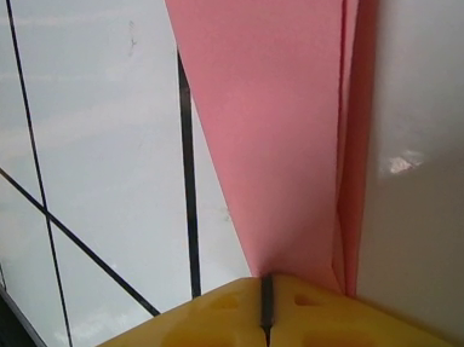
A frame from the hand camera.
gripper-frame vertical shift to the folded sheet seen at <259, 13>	0.054 meters up
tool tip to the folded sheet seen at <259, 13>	0.055 meters
